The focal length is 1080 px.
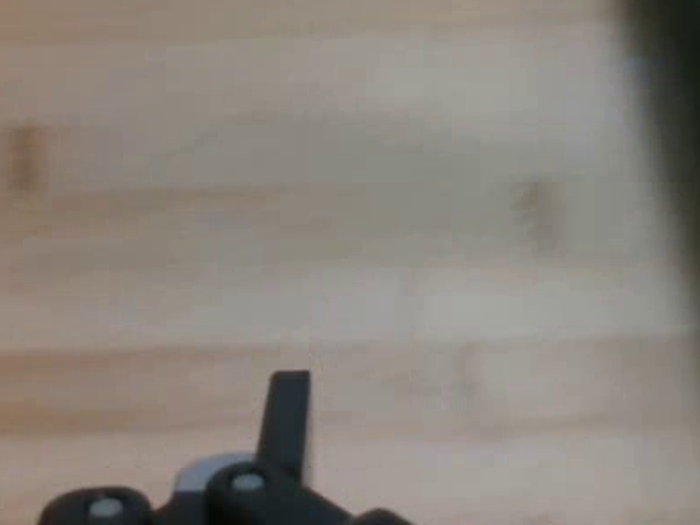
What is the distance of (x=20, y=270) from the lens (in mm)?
317

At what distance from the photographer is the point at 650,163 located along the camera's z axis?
0.312 metres

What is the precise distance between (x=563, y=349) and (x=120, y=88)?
152 millimetres

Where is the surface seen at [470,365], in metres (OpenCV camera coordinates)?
(0.034, 0.029, 0.305)

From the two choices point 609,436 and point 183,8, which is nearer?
point 609,436

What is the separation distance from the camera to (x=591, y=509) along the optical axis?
29.6cm

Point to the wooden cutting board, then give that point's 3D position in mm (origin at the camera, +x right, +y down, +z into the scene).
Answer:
[295,138], at (-16, -37, 320)

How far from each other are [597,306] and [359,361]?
69 millimetres

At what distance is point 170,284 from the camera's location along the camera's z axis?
12.37 inches

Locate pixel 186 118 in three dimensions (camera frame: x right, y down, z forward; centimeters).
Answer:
(-4.9, -4.3, 32.3)

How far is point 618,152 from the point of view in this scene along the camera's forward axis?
31.3cm

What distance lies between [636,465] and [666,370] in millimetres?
27

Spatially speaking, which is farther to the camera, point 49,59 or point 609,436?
point 49,59

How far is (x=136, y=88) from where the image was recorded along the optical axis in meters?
0.326

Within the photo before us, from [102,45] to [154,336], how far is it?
9.1cm

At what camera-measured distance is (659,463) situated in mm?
297

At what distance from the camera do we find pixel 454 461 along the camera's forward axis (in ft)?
0.986
